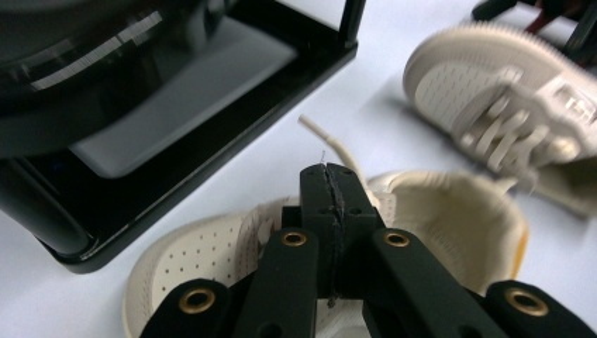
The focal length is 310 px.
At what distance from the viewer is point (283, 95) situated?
0.738 ft

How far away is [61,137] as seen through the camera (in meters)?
0.09

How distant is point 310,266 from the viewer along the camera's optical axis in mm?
63

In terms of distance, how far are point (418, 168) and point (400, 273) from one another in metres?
0.17

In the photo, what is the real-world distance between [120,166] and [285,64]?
0.503ft

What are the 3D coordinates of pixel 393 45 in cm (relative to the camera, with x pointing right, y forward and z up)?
(9.4, 30.1, 12.2)

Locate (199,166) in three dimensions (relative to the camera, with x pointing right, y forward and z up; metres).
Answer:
(-0.059, 0.181, 0.001)

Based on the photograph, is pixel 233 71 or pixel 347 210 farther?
pixel 233 71

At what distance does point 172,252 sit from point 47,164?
0.306 feet

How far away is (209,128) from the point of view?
0.648 feet

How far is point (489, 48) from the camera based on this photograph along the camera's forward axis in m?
0.18

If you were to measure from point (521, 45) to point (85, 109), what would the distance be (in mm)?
224

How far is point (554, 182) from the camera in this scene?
0.20 meters

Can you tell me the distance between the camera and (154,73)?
10.0 centimetres

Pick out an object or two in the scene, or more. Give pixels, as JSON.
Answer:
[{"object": "shoe", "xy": [211, 259]}]

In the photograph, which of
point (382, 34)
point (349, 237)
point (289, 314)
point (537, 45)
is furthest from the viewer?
point (382, 34)

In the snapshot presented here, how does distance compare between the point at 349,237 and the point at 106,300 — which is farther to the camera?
the point at 106,300

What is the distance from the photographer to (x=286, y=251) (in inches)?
2.68
